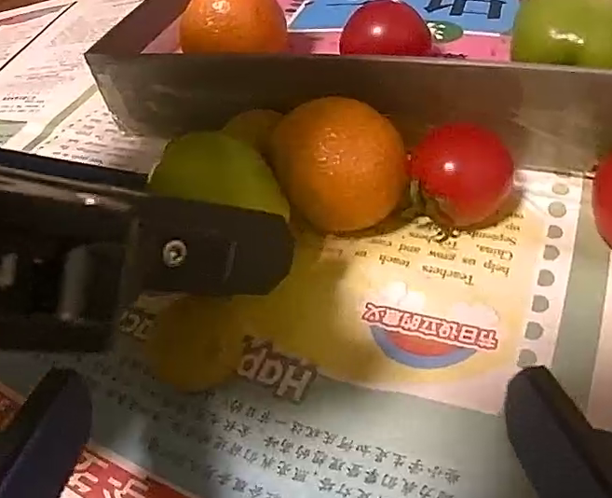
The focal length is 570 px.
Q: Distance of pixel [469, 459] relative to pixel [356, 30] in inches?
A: 5.4in
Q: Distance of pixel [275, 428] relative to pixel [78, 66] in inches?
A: 10.0in
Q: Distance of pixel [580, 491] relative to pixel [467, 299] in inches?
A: 2.8in
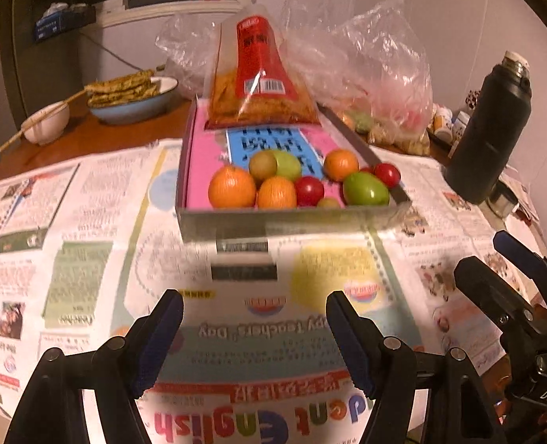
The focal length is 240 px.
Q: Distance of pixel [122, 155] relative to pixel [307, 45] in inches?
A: 13.1in
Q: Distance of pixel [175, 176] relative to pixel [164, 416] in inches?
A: 9.4in
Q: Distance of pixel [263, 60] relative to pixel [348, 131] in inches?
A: 6.6in
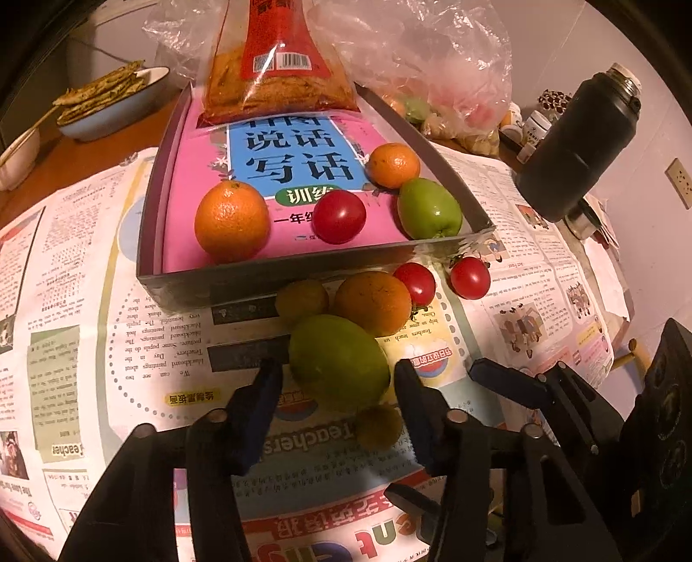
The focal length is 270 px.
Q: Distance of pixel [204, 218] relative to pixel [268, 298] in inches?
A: 2.3in
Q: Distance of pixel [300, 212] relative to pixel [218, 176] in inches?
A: 3.0in
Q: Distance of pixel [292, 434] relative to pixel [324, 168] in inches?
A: 7.5in
